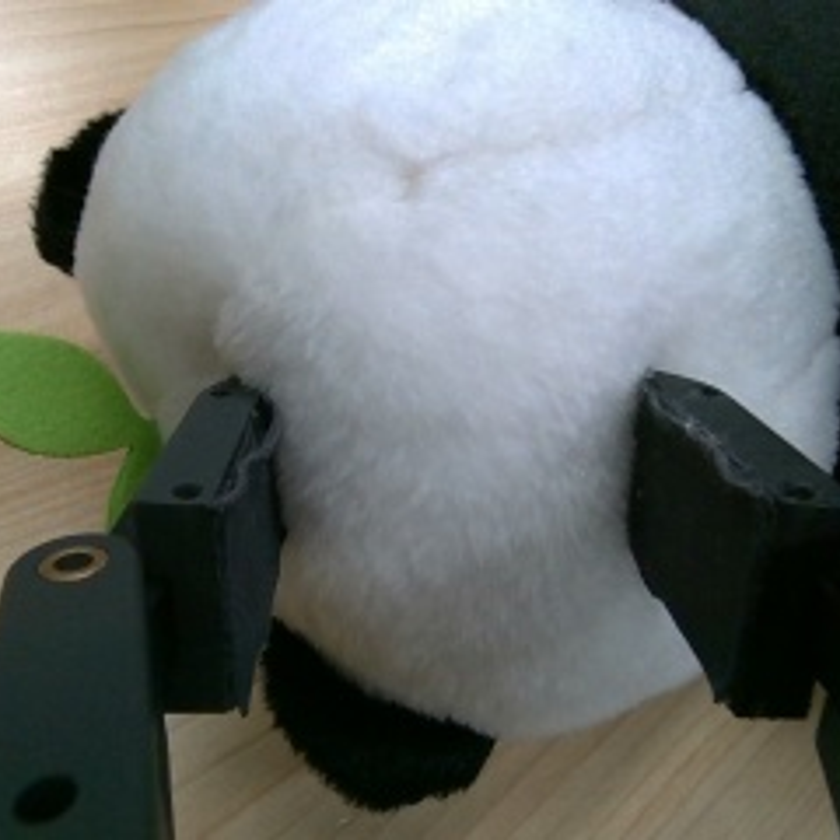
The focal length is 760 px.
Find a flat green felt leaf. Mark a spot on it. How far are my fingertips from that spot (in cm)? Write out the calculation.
Where the fingertips would meet: pixel (446, 433), depth ≈ 11.2 cm
Flat green felt leaf: pixel (36, 393), depth ≈ 17.5 cm
Ahead = object depth - fingertip depth = 17.5 - 11.2 = 6.3 cm
Right of the fingertips ≈ -8.9 cm
Down from the fingertips ≈ -0.8 cm
Total distance = √(ahead² + right² + down²) = √(6.3² + (-8.9)² + (-0.8)²) = 10.9 cm
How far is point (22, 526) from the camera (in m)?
0.158
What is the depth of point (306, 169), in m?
0.094
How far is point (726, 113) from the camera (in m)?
0.101
